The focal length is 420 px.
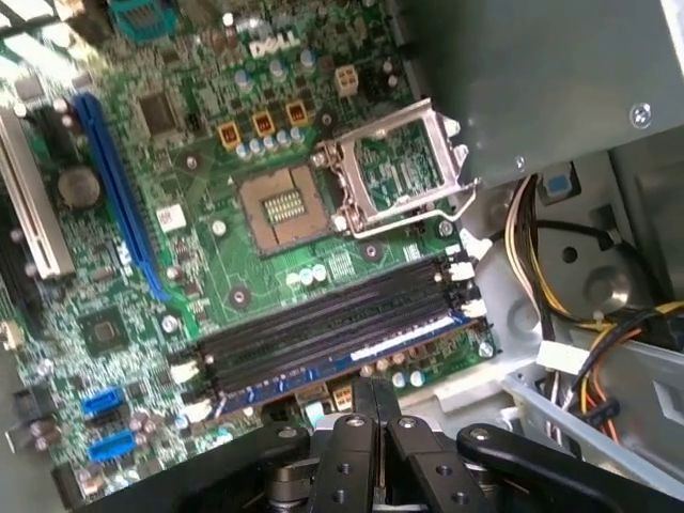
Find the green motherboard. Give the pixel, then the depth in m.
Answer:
(213, 267), 0.223 m

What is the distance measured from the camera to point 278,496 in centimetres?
9.9

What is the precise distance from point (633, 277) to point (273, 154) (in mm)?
225

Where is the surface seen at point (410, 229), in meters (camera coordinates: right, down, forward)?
(0.037, -0.018, 0.231)

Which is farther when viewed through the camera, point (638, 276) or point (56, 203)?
point (638, 276)

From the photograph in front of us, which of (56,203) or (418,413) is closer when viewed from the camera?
(56,203)

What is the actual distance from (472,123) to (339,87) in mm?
71

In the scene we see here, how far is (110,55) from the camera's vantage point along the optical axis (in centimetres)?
21.5

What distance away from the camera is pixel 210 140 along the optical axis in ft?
0.726

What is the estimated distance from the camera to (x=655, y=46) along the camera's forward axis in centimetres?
9.7

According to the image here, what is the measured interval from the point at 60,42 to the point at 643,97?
254 mm

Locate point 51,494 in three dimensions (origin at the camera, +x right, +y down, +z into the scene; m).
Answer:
(-0.148, 0.118, 0.212)

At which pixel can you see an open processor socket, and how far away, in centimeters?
(283, 204), 22.4 centimeters

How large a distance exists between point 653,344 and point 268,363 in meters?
0.184

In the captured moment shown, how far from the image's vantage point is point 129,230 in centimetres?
21.0

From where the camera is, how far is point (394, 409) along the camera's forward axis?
131 millimetres

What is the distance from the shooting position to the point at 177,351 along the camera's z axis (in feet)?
0.674

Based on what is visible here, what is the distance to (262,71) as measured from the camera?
0.729 feet

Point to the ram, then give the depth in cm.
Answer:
(369, 344), 21.8 cm

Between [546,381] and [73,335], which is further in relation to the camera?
[546,381]
